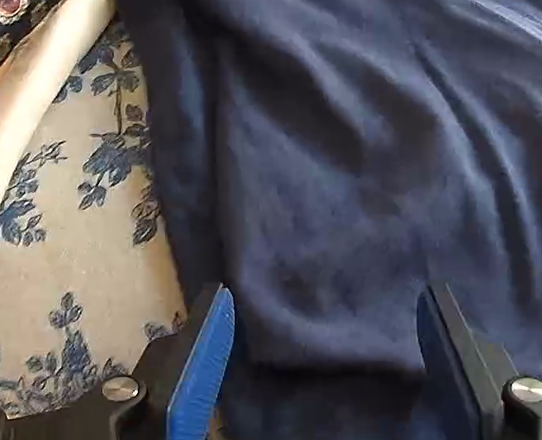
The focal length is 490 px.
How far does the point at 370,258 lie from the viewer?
143 mm

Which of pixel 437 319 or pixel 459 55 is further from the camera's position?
pixel 459 55

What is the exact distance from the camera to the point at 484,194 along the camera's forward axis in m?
0.163

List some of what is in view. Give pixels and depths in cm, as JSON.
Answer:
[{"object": "navy T-shirt", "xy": [416, 122], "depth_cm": 17.3}]

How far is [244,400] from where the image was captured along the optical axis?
120mm

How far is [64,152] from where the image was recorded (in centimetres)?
16.9

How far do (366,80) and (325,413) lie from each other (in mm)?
127

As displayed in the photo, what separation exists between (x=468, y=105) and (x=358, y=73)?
48mm

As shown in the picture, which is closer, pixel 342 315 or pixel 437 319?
pixel 437 319

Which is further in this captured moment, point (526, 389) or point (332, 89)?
point (332, 89)

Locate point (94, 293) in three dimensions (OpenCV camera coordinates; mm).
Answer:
(-53, 22, 138)

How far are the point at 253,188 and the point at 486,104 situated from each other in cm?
11.3

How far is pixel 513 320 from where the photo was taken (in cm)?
13.8

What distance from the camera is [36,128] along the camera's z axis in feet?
0.571

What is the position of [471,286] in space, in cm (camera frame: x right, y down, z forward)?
(6.2, 2.2, 14.3)

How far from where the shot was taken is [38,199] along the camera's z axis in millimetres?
155

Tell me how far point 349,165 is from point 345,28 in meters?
0.085

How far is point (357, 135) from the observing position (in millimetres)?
167
